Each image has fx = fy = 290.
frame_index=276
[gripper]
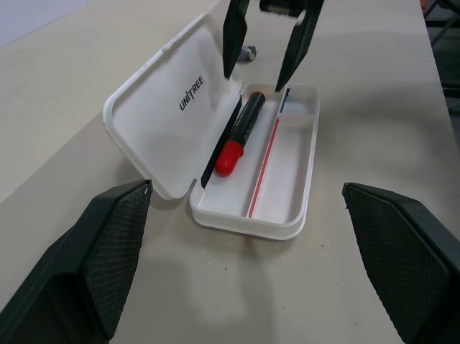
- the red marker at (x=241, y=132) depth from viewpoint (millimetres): 260
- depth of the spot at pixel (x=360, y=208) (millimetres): 92
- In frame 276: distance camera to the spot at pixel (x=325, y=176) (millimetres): 233
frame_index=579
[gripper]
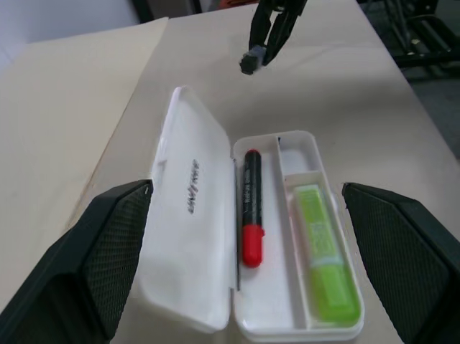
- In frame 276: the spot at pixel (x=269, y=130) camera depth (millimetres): 280
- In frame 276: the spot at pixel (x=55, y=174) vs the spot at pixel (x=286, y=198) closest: spot at pixel (x=286, y=198)
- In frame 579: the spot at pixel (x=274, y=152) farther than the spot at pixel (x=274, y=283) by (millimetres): 86
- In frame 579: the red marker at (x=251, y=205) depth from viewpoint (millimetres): 242
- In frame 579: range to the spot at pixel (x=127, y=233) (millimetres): 78
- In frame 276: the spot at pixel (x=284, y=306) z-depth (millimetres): 162
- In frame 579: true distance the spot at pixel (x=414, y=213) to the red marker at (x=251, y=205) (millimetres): 175
